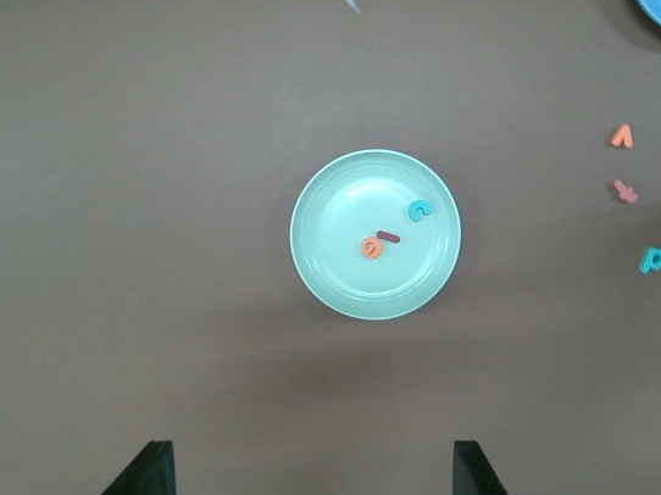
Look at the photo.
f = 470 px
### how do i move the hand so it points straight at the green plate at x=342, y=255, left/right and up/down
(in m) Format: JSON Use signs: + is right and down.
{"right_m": 0.006, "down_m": -0.047}

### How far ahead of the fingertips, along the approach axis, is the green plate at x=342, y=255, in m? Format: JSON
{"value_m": 0.411}

